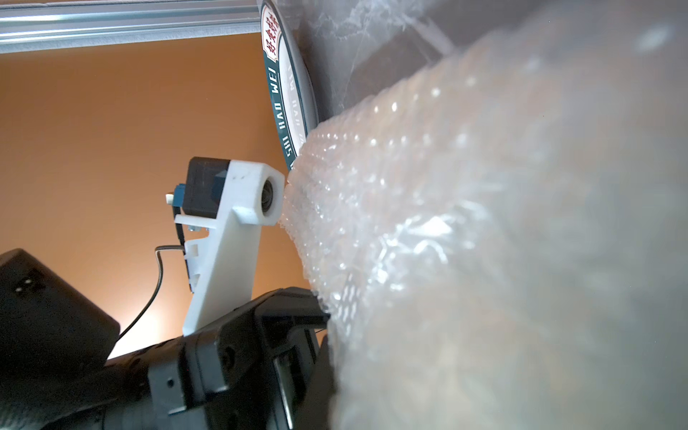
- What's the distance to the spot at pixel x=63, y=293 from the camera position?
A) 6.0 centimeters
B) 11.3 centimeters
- B
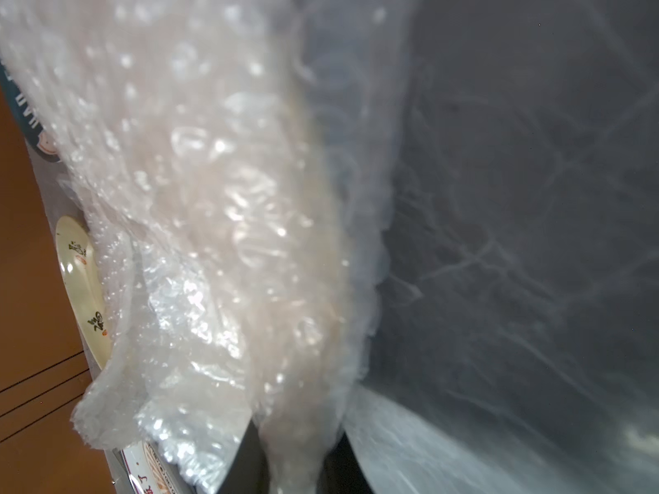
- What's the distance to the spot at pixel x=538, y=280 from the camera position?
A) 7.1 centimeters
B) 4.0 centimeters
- A
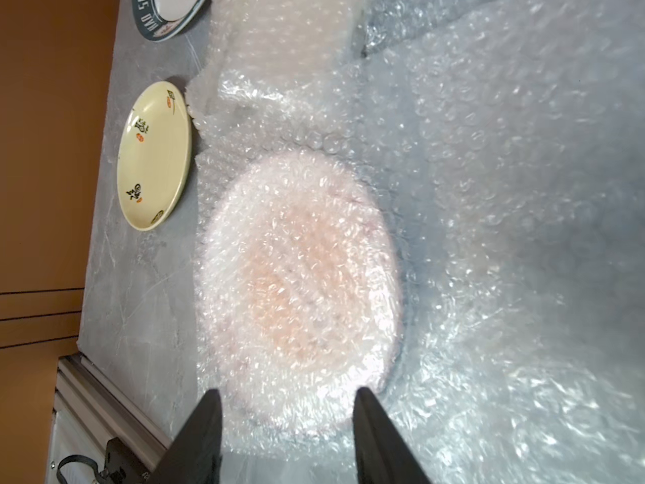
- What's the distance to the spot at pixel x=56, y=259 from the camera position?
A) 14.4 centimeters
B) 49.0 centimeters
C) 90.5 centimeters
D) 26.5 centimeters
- B
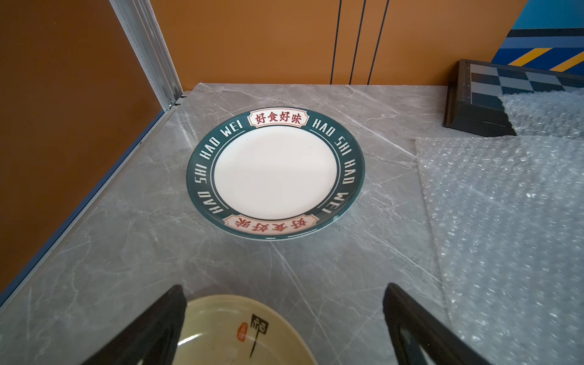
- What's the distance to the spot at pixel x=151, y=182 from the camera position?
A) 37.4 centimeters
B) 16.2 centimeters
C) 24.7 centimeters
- C
